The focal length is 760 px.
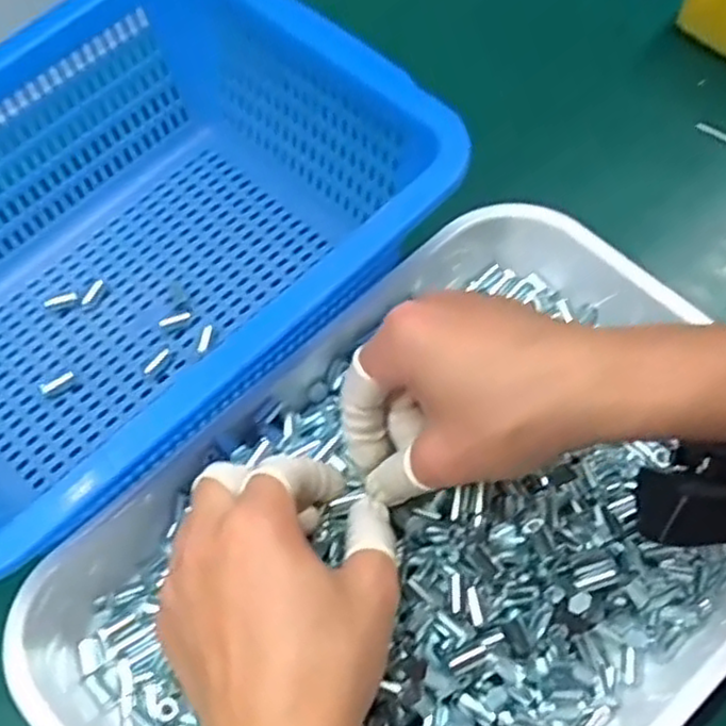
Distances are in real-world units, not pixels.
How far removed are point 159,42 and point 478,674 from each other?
38.7cm

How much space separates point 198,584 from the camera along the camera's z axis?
25.8cm

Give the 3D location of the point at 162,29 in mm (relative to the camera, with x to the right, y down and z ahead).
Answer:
(-114, -183, 464)

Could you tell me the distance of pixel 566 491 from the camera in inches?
13.66

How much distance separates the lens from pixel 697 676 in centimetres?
32.4

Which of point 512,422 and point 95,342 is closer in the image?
point 512,422

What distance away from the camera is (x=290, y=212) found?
47.6cm

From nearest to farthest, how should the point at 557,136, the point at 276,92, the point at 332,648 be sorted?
the point at 332,648 → the point at 276,92 → the point at 557,136

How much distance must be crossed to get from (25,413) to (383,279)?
20.8 centimetres

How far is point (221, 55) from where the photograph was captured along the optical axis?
0.466m

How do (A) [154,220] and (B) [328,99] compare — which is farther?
(A) [154,220]

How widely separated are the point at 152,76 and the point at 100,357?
0.170m

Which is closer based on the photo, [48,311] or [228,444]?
[228,444]

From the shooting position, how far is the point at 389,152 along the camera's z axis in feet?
1.360

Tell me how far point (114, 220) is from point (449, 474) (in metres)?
0.295

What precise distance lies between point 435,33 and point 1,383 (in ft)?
1.281

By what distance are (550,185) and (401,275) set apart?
165 mm

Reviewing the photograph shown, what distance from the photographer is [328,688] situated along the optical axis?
23.7cm

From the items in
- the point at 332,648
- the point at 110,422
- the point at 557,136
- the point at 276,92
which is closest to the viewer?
the point at 332,648

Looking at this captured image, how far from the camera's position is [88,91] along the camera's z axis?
0.454m

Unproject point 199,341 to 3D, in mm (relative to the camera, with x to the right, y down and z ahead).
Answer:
(-92, -10, 431)

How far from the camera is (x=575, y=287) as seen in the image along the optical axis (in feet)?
1.387

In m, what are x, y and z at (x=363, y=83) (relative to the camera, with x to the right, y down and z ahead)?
(0.000, -0.132, 0.398)
